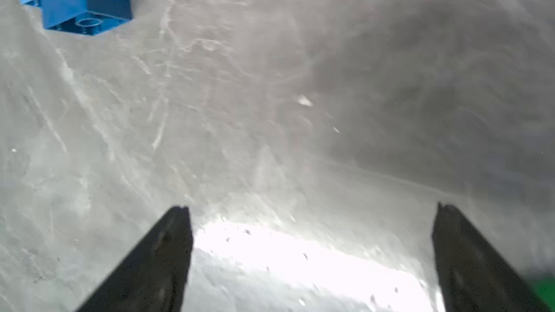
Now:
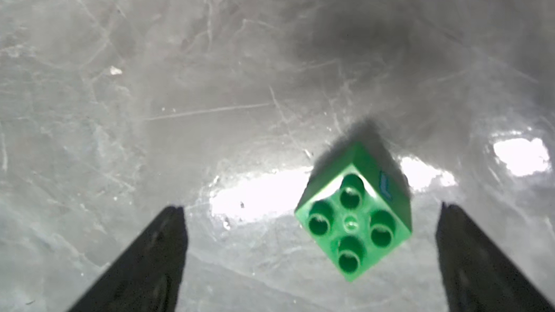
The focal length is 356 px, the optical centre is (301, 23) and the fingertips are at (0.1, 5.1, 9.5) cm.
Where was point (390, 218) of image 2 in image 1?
out of view
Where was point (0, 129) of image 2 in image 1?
[166, 108]
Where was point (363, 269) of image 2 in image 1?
out of view
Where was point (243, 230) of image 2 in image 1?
out of view
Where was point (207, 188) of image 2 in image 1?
[362, 256]
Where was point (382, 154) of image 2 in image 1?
out of view
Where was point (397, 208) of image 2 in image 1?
out of view
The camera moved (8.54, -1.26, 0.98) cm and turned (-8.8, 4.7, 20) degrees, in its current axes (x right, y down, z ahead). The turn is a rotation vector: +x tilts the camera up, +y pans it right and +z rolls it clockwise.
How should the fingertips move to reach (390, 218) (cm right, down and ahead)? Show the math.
Same point in image 1: out of view, so can't triangulate
Estimated depth ≈ 12.6 cm
Right of the camera ≈ 3.1 cm
Down from the camera ≈ 6.5 cm
Offset = (right, down, depth) - fingertips = (3.1, 6.5, 12.6) - (0.1, 5.1, 9.5) = (3.0, 1.4, 3.1) cm
Would closing now pinch that exact spot? no
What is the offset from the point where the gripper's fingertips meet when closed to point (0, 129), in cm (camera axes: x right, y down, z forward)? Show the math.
Same point in image 1: (166, 108)
Lens distortion: small
Without the rotation = (166, 108) rotated by (8.8, -4.7, -20) degrees = (166, 100)
Disparity in x = 166 - 0 = 166 px
Pixels from centre = 166 - 301 = -135 px
Depth = (focal length · move right - pixels from centre · move ahead) / disparity = (356 · 8.54 - (-135) · 0.98) / 166 = (3040.24 - (-132.3)) / 166 = 3172.54 / 166 = 19.1 cm
Right of the camera ≈ -16.3 cm
Down from the camera ≈ 5.4 cm
Offset = (right, down, depth) - fingertips = (-16.3, 5.4, 19.1) - (0.1, 5.1, 9.5) = (-16.4, 0.3, 9.6) cm
Would closing now pinch that exact spot? no
